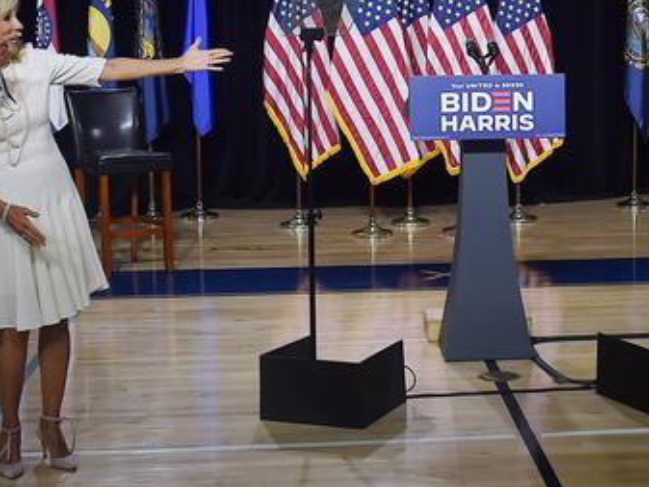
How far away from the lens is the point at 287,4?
9156 mm

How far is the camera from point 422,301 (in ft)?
22.6

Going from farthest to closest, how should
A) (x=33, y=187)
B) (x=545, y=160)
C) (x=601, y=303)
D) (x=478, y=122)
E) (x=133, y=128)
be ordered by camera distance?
(x=545, y=160) > (x=133, y=128) > (x=601, y=303) > (x=478, y=122) > (x=33, y=187)

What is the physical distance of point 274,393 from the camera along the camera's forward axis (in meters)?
4.87

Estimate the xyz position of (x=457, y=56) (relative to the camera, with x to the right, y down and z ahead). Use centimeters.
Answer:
(89, -125, 920)

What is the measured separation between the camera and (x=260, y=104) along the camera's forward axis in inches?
404

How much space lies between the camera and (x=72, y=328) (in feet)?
21.2

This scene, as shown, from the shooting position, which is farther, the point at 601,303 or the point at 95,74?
the point at 601,303

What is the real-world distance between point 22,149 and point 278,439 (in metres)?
1.33

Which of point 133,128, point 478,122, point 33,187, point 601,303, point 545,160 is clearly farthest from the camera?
point 545,160

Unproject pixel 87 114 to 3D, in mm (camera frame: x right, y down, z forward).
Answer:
(-1391, -762, 8275)

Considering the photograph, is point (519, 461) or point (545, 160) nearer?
point (519, 461)

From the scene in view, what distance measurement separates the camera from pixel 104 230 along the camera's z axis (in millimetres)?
7805

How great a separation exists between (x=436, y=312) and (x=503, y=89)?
1.30 m

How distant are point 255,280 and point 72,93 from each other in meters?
1.70

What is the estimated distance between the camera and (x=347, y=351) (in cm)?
589

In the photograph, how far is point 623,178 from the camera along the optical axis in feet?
34.8

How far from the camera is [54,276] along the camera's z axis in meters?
4.14

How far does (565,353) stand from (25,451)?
2.25 meters

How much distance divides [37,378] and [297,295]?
1826mm

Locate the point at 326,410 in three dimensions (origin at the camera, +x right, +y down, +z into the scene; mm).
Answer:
(8, 571, 4777)

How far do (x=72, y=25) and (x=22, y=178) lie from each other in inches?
249

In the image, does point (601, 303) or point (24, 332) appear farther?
point (601, 303)
